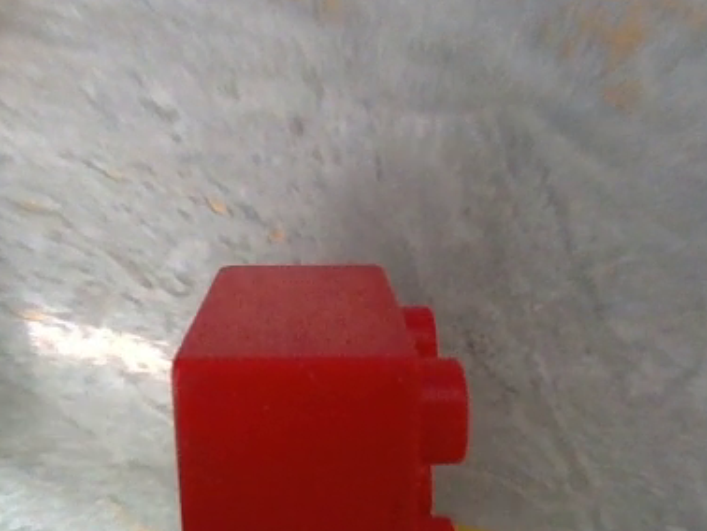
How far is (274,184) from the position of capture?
3.93 inches

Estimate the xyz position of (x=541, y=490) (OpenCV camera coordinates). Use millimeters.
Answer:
(27, 32, 104)

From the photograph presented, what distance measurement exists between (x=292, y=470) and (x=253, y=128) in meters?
0.053

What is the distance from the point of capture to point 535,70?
92mm

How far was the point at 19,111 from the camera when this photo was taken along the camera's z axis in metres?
0.102

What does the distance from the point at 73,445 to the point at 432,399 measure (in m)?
0.071

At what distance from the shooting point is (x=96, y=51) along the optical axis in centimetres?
9.9

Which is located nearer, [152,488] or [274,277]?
[274,277]

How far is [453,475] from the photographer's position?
0.347ft

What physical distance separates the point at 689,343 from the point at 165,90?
7.7cm

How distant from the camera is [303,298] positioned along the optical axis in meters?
0.076

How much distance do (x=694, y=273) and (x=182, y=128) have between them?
0.070 meters

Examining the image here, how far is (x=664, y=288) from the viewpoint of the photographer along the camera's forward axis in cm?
9.6

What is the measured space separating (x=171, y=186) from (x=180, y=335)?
22mm

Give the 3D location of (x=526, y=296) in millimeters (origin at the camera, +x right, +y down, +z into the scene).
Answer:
(23, 4, 99)

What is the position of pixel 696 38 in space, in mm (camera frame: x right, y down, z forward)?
(41, -27, 89)

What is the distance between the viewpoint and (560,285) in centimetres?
9.8

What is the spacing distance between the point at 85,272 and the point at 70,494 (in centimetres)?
3.8

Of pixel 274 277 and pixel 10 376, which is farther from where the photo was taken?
pixel 10 376

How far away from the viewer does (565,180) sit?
9.5cm
